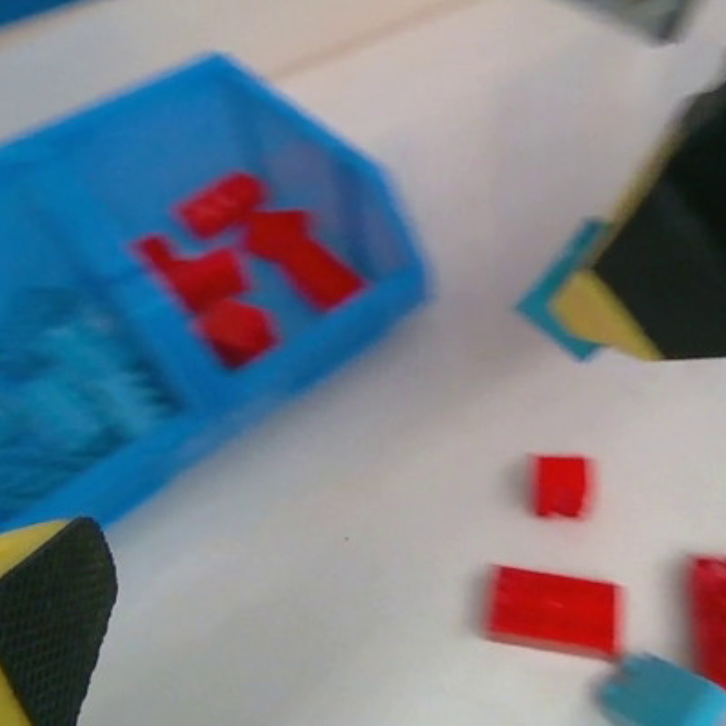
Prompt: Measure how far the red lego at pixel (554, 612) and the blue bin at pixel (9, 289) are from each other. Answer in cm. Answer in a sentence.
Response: Taking depth into account, the red lego at pixel (554, 612) and the blue bin at pixel (9, 289) are 42.4cm apart.

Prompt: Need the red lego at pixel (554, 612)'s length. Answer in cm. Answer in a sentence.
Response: Taking its longest dimension, the red lego at pixel (554, 612) measures about 6.2cm.

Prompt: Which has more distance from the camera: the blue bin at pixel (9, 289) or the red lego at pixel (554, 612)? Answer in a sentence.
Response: From the camera's viewpoint, the farther of the red lego at pixel (554, 612) and the blue bin at pixel (9, 289) is the blue bin.

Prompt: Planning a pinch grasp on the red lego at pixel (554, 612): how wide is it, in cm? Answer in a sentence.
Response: A grasp on the red lego at pixel (554, 612) requires a jaw opening of about 3.4cm.

